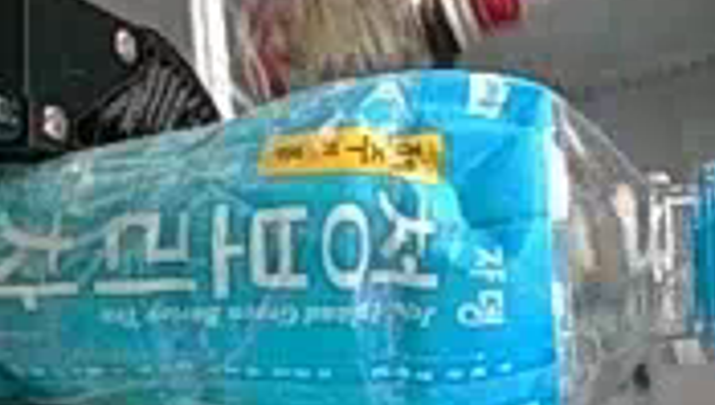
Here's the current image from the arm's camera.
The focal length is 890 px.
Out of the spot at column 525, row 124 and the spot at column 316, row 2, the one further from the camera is the spot at column 316, row 2.
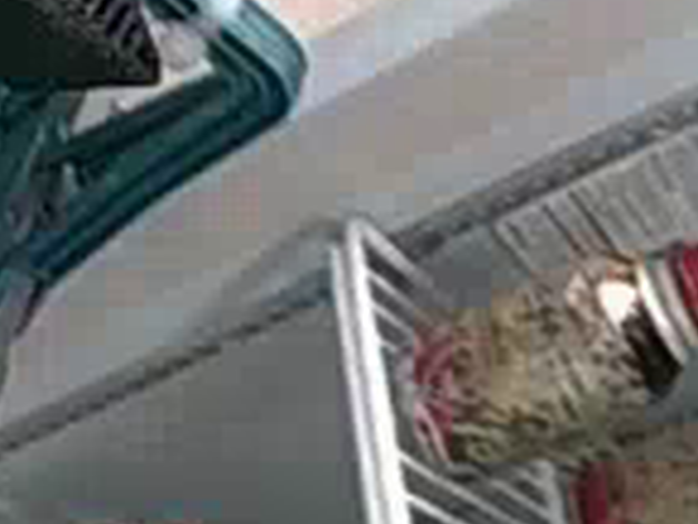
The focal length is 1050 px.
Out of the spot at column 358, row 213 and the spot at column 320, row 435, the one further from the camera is the spot at column 320, row 435.
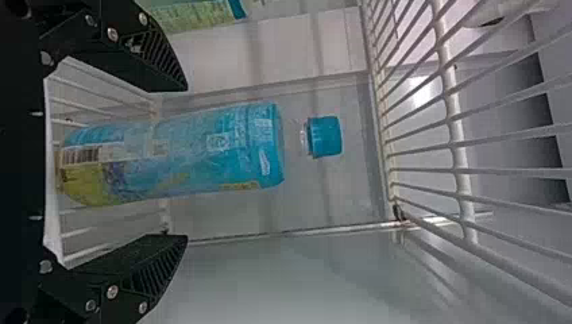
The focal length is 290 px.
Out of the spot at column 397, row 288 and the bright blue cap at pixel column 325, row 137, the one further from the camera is the bright blue cap at pixel column 325, row 137.
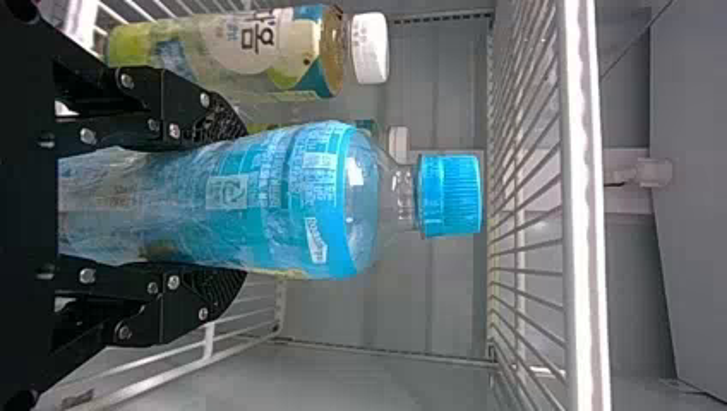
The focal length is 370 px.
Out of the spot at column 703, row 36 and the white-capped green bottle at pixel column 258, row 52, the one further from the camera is the spot at column 703, row 36.
